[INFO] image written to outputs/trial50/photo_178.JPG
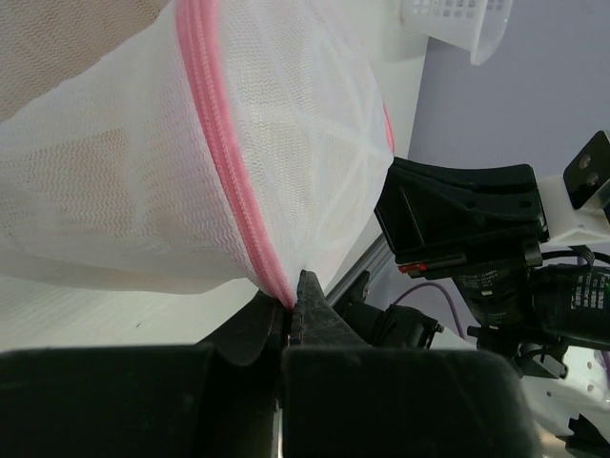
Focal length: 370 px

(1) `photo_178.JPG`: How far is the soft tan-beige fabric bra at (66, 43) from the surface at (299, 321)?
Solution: around 16.0cm
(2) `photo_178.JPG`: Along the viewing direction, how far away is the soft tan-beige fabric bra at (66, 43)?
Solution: around 15.8cm
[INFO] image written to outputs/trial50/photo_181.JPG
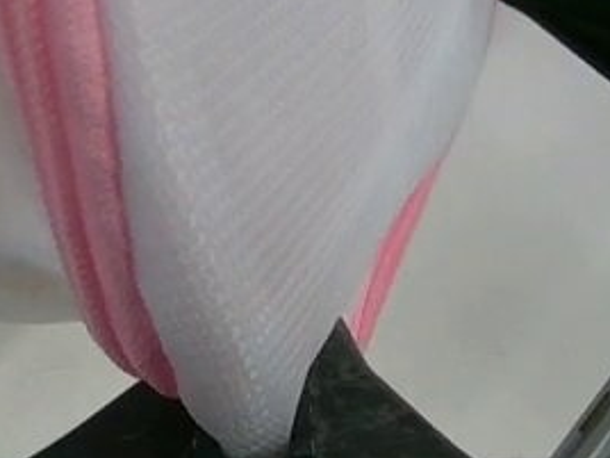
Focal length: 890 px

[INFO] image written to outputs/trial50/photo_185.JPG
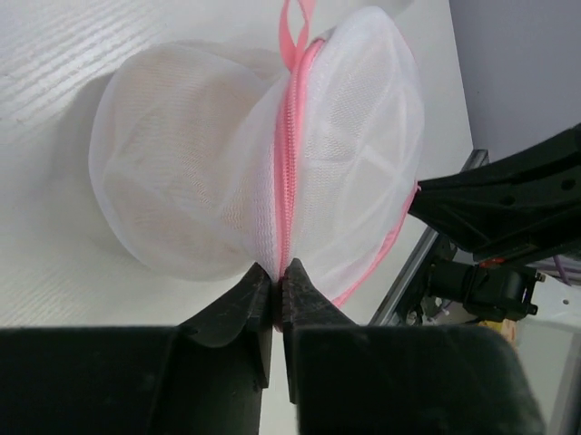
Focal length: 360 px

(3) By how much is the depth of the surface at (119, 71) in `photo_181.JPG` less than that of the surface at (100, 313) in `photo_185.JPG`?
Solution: 14.1cm
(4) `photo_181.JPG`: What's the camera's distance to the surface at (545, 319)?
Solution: around 42.6cm
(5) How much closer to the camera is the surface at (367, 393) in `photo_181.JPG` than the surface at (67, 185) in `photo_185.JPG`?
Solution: 11.3cm
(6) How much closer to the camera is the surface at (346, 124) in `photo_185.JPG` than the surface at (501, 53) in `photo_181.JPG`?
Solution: 21.4cm
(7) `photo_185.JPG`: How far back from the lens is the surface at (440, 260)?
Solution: around 57.4cm
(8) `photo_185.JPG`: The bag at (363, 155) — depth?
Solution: around 17.1cm
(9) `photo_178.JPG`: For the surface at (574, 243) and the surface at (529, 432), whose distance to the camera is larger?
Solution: the surface at (574, 243)
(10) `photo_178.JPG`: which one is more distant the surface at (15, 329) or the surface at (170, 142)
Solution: the surface at (15, 329)
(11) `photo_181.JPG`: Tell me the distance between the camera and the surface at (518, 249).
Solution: around 40.3cm
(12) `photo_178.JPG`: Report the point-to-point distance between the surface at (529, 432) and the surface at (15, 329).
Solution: around 21.5cm
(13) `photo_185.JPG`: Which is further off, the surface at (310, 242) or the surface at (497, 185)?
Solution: the surface at (497, 185)
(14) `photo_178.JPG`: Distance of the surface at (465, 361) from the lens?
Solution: around 3.2cm
